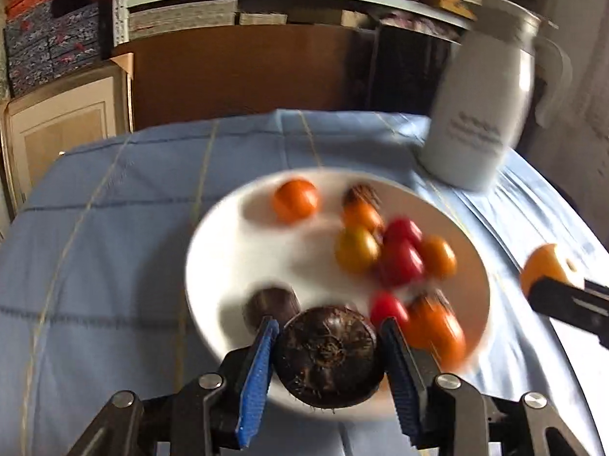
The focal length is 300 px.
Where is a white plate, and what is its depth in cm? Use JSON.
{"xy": [231, 243], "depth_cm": 25.5}
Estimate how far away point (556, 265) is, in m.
0.12
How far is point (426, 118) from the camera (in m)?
0.59
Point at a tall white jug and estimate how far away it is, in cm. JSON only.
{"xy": [478, 102], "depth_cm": 32.6}
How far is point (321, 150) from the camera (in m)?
0.43
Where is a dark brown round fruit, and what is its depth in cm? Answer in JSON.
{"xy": [327, 361], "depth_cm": 10.2}
